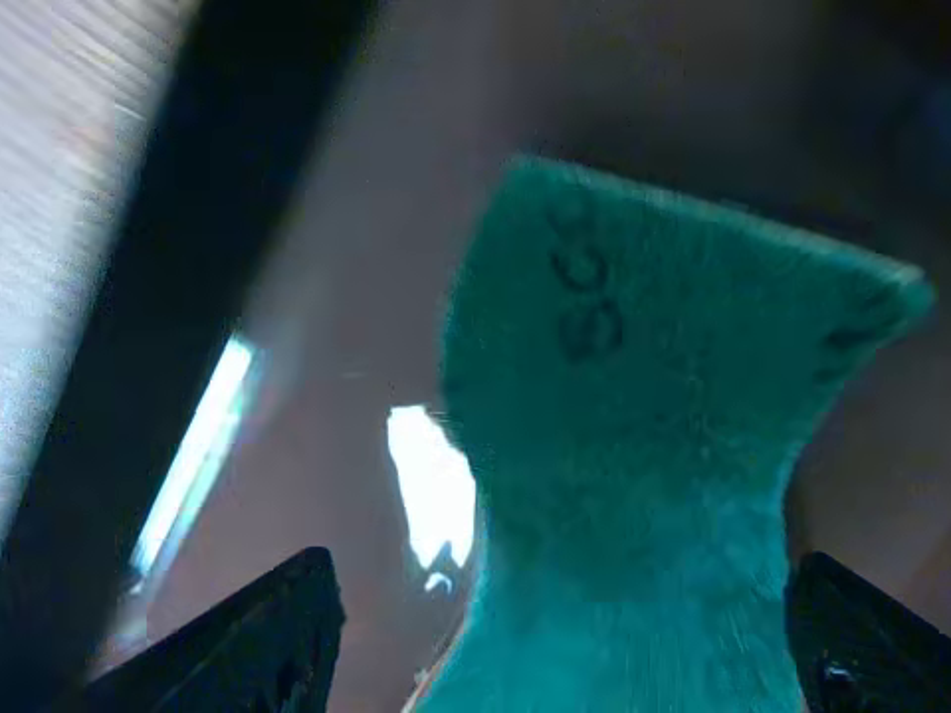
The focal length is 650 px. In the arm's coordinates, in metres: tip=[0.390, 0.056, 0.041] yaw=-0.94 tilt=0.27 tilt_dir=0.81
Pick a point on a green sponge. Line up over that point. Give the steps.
Green sponge: pixel (666, 323)
Where the gripper would land: (563, 530)
Gap right in the picture ≈ 0.015 m
Gap up in the picture ≈ 0.037 m
Picture right, in the arm's axes = (cos(yaw), sin(yaw)) = (cos(-0.94), sin(-0.94)) = (0.590, -0.808)
Picture up, in the arm's axes = (-sin(yaw), cos(yaw)) = (0.808, 0.590)
Move = gap right × picture right + gap up × picture up = 0.015 × (0.590, -0.808) + 0.037 × (0.808, 0.590) = (0.039, 0.010) m
Goal = tip + move = (0.390, 0.056) + (0.039, 0.010) = (0.429, 0.066) m
Length of the move = √(0.039² + 0.010²) = 0.040 m
Lined up already (within 0.02 m)? 0.040 ≥ 0.02, so no
